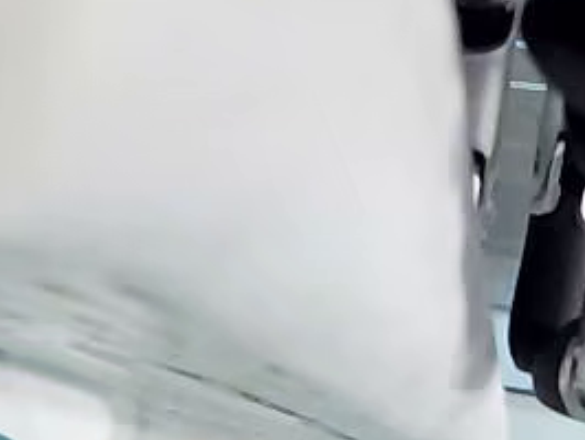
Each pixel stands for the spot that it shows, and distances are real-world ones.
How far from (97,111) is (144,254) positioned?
0.015m

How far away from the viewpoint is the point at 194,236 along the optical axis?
7.1 cm

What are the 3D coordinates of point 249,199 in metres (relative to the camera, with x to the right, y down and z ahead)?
(-0.004, -0.002, 0.070)

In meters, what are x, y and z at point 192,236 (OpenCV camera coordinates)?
(-0.009, 0.002, 0.071)

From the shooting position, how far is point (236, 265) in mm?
75

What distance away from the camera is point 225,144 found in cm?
6.6

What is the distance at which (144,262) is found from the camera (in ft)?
0.236

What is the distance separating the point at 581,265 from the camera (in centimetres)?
10.5

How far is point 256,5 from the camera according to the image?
5.9 centimetres

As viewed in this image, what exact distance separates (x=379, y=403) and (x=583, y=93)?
70mm

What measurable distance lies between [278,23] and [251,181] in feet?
0.051

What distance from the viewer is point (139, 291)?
0.078 metres

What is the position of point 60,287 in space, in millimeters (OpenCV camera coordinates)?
(-33, 11, 109)

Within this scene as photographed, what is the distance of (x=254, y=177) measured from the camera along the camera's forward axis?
68 millimetres

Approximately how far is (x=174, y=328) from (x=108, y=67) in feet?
0.224

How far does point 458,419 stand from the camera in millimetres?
114

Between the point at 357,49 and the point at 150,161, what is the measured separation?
21 millimetres

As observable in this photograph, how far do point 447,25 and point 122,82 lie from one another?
2.8 centimetres
